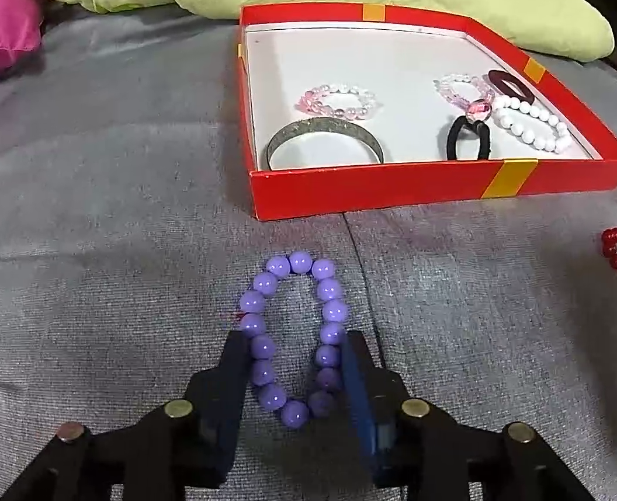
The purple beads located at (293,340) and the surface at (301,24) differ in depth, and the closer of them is the purple beads located at (293,340).
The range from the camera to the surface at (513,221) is 0.17 m.
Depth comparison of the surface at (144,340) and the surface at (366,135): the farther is the surface at (366,135).
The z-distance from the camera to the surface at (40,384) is 0.11 m.
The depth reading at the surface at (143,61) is 0.31 m.
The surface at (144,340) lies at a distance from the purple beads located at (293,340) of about 0.06 m.
